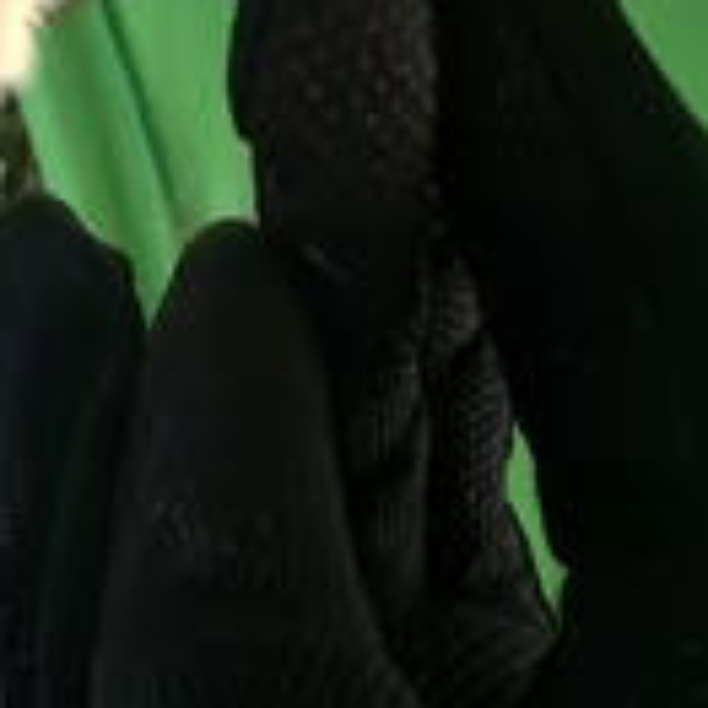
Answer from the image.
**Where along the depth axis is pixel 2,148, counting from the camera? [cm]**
252.2 centimeters.

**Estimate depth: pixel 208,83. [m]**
Looks like 1.343 meters.

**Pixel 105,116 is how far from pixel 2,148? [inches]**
It comes to 59.8 inches.

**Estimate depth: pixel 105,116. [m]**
Close to 1.370 meters.

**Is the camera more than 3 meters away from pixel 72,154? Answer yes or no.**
No

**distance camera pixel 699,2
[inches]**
That's 46.8 inches.

